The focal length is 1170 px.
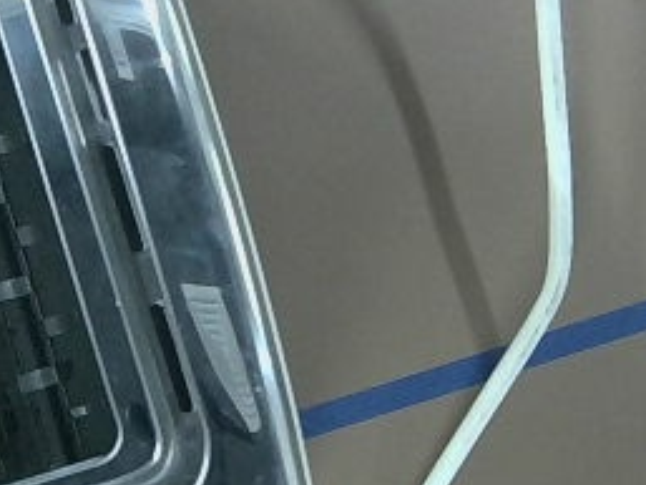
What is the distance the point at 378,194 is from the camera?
15.98 inches

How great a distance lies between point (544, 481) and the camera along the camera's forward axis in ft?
1.297

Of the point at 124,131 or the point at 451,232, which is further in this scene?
the point at 451,232

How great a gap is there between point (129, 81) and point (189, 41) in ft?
0.051

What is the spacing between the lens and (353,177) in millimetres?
406

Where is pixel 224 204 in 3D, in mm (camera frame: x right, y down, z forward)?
(-19, -7, 221)

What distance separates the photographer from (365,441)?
39.3 cm

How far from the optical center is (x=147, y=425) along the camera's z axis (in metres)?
0.212

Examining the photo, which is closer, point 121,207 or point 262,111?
point 121,207

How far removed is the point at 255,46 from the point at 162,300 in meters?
0.210

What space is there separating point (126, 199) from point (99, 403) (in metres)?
0.040

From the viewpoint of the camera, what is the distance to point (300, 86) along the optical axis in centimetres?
41.0

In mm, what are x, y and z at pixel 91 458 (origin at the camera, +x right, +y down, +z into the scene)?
(-43, 40, 214)

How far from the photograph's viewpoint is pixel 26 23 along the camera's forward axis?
8.71 inches

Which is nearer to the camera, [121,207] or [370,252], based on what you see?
[121,207]

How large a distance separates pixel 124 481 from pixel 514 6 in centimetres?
26.5

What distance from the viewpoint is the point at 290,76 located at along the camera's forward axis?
41.0 cm

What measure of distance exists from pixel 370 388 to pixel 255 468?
0.186m

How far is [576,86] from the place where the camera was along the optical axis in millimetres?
417

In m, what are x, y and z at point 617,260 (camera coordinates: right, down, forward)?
(0.101, 0.006, 0.409)

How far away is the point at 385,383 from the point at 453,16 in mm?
130
